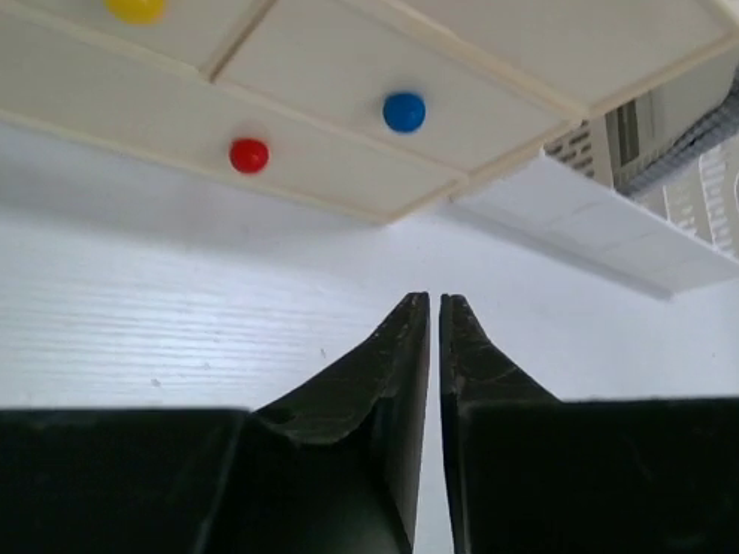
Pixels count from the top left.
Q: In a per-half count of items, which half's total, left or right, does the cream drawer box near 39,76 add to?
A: left
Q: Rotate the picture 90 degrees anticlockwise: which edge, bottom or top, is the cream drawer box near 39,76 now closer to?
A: bottom
